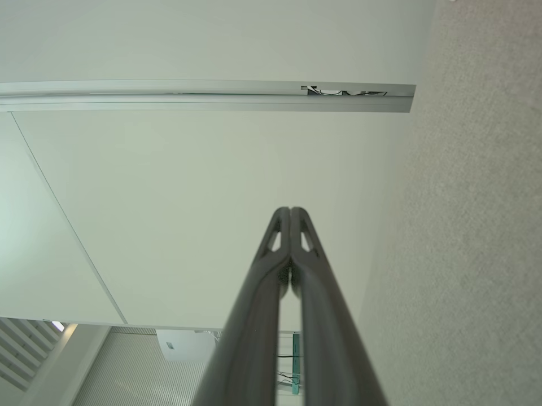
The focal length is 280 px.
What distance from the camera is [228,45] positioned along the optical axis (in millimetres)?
592

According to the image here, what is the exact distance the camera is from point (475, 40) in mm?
199

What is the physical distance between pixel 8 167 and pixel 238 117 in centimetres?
70.2

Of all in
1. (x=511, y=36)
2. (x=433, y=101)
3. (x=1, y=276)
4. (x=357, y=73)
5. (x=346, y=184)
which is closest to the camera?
(x=511, y=36)

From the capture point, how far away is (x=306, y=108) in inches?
25.69

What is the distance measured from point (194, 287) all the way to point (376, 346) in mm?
832

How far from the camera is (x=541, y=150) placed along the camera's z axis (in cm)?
13.8

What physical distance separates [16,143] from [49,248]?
0.417 metres

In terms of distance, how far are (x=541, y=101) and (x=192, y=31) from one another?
0.623m

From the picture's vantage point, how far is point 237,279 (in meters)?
1.064

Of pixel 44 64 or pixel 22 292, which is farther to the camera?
pixel 22 292

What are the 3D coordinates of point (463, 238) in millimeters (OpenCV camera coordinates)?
(153, 29, 209)

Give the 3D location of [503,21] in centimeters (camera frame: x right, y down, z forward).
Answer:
(15.5, -12.1, 16.6)

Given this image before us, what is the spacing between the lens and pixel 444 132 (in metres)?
0.245

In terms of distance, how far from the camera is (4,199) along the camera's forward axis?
2.988 feet

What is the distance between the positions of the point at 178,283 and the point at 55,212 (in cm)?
46.9

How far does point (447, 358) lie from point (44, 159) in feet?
3.337

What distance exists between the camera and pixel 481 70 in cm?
19.0

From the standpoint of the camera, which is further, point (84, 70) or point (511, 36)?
point (84, 70)

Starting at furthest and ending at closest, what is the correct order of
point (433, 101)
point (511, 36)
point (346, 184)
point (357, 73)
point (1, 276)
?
point (1, 276) → point (346, 184) → point (357, 73) → point (433, 101) → point (511, 36)

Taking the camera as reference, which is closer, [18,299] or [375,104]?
[375,104]

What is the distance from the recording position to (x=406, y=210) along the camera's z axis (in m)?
0.335

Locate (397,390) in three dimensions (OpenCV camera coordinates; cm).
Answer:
(16.0, 24.0, 34.0)
